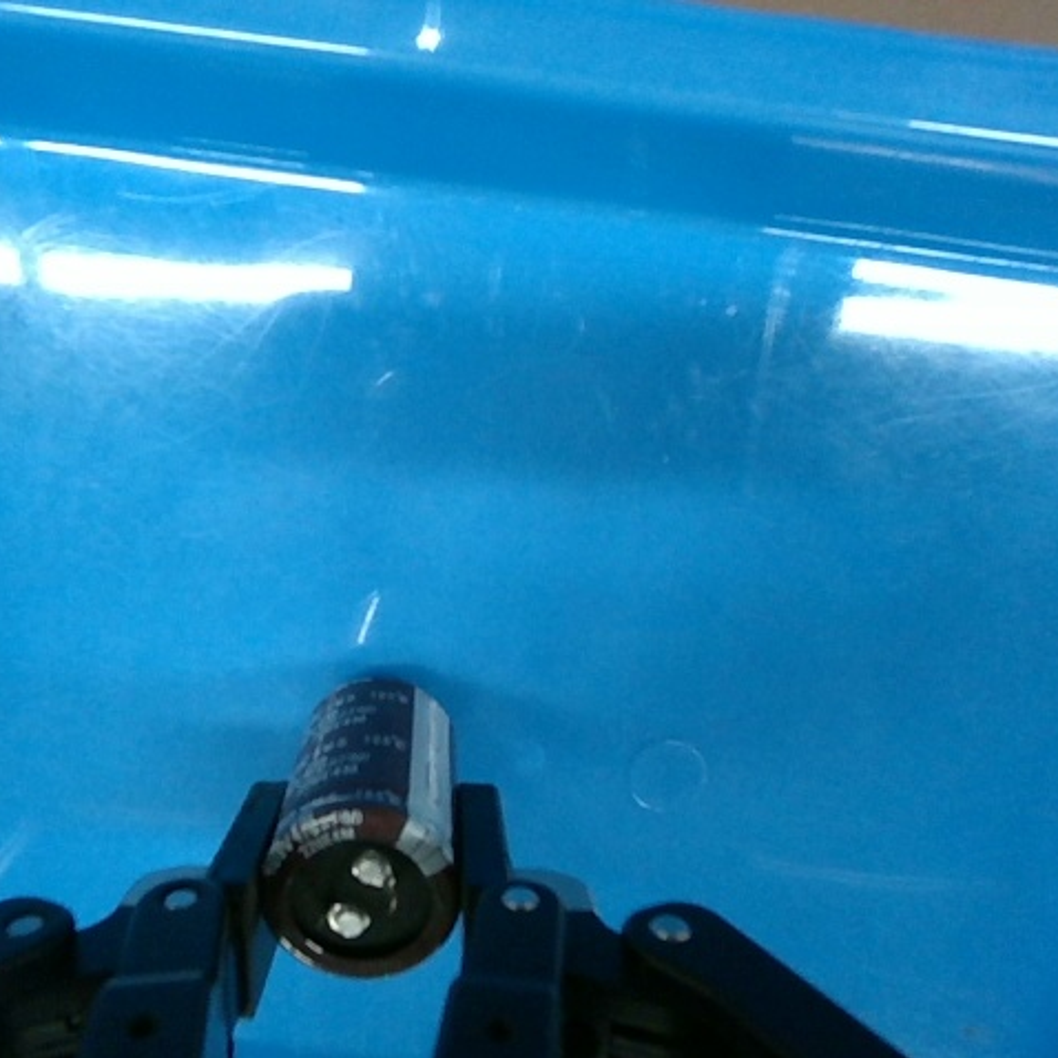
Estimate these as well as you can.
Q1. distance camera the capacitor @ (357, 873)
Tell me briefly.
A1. In this image, the depth of the capacitor @ (357, 873) is roughly 0.126 m.

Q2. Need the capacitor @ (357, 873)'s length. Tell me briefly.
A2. The real-world length of the capacitor @ (357, 873) comes to approximately 0.051 m.

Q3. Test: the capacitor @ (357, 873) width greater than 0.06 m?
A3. no

